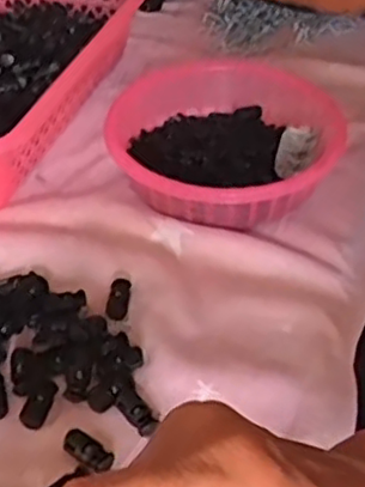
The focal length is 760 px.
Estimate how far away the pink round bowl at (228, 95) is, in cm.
57.7
